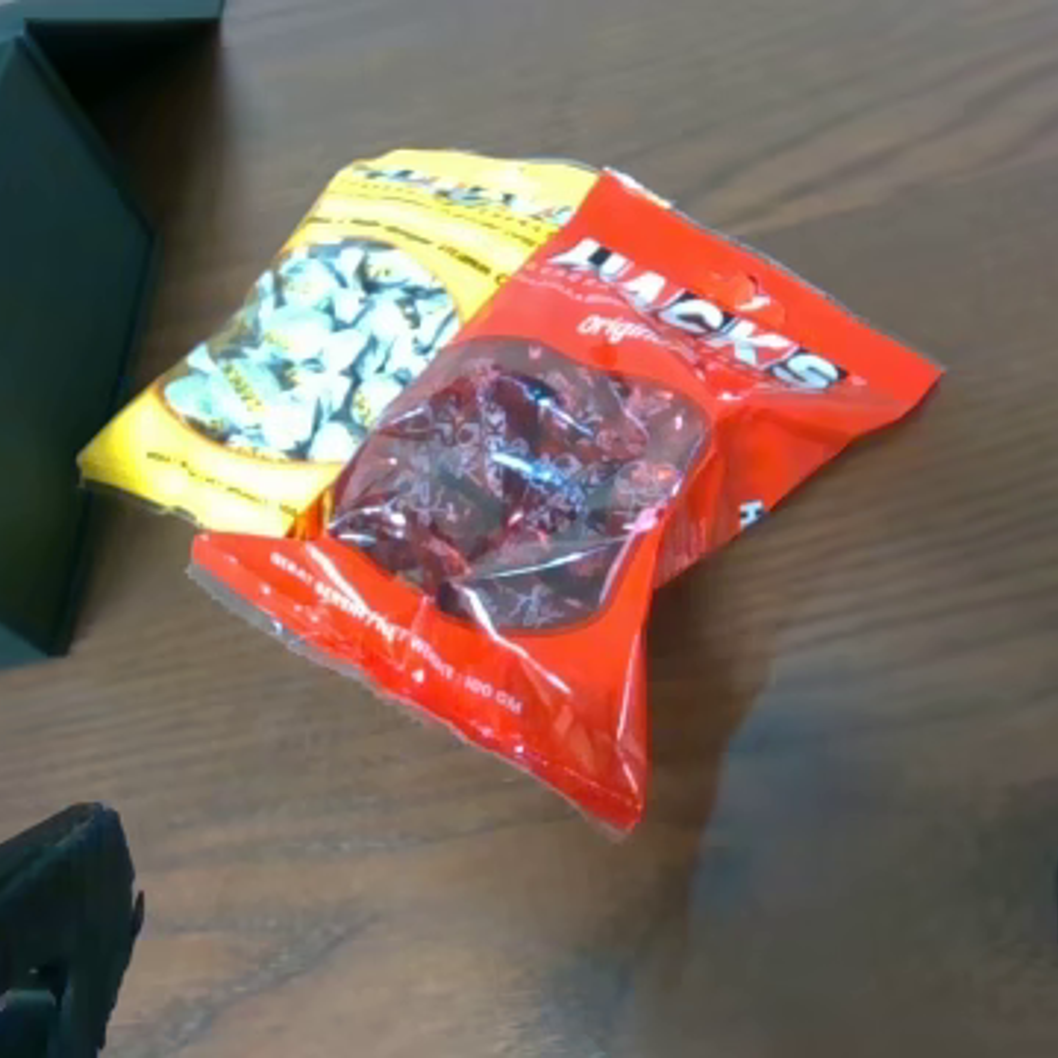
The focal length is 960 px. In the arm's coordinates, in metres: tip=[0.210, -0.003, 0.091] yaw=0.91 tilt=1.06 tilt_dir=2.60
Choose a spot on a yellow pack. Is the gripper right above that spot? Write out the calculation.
Yellow pack: at (230, 439)
Where the gripper would land: (688, 1024)
Offset right in the image ≈ -0.112 m
Offset up in the image ≈ 0.139 m
Image right, in the arm's axes = (cos(yaw), sin(yaw)) = (cos(0.91), sin(0.91)) = (0.614, 0.790)
Image up, in the arm's axes = (-sin(yaw), cos(yaw)) = (-0.790, 0.614)
Move = offset right · image right + offset up · image up = -0.112 · (0.614, 0.790) + 0.139 · (-0.790, 0.614) = (-0.179, -0.003) m
Target = tip + move = (0.210, -0.003) + (-0.179, -0.003) = (0.031, -0.006) m
Length of the move = √((-0.179)² + (-0.003)²) = 0.179 m
Lined up (within 0.02 m)? 0.179 ≥ 0.02, so no
